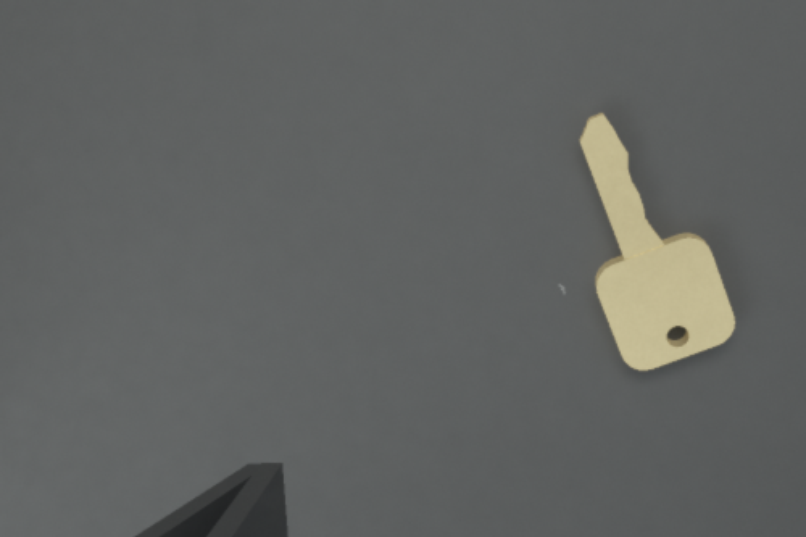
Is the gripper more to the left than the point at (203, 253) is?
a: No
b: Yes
a
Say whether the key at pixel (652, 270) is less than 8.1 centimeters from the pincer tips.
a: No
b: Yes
b
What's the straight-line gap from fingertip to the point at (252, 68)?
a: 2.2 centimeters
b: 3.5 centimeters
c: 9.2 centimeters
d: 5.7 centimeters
c
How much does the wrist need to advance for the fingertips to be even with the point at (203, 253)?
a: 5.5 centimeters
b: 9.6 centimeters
a
